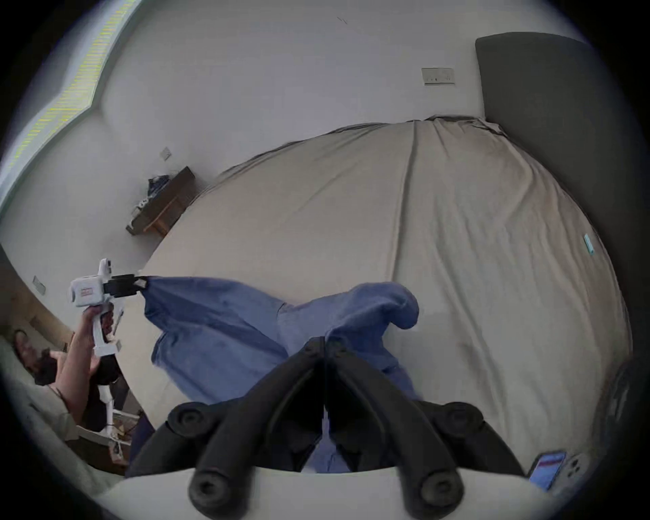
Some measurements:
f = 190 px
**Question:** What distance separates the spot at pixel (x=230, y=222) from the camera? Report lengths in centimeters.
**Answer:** 66.5 centimeters

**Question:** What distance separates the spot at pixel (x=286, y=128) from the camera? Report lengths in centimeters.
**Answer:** 102.7 centimeters

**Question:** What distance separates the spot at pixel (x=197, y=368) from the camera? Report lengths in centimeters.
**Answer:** 28.5 centimeters

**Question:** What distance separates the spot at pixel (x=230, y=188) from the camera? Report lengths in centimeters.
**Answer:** 96.7 centimeters

